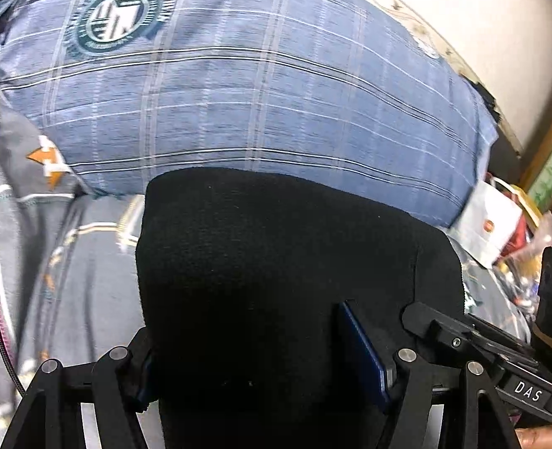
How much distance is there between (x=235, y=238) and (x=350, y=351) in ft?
0.213

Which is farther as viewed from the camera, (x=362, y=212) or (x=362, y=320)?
(x=362, y=212)

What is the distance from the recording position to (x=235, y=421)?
0.071 m

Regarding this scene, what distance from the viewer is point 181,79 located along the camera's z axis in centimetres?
29.2

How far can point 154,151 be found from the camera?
0.320 metres

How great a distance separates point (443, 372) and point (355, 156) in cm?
43.3

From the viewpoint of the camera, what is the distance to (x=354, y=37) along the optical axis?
1.158 feet

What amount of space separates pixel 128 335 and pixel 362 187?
0.459 meters

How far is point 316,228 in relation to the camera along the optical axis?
0.401 ft

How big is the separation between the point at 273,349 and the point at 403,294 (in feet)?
0.304

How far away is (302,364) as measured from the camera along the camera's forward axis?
0.089 metres

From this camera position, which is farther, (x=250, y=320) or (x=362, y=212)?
(x=362, y=212)

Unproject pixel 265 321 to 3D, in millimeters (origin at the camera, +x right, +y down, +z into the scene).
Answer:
(-3, 36, 90)

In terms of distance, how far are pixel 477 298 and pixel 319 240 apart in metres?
0.559

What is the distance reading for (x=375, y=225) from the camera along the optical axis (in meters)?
0.144

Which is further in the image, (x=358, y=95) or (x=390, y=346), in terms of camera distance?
(x=358, y=95)

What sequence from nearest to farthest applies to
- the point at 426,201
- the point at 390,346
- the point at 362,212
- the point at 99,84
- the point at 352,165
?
1. the point at 390,346
2. the point at 362,212
3. the point at 99,84
4. the point at 352,165
5. the point at 426,201

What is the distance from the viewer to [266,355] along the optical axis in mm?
85

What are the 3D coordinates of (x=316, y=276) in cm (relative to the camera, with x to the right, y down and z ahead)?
(1.8, 2.3, 11.1)

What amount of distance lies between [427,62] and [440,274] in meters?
0.548

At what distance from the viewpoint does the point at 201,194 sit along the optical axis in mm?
100

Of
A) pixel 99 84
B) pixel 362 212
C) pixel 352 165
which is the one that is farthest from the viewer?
pixel 352 165

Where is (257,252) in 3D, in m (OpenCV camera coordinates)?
(-0.007, 0.011, 0.100)
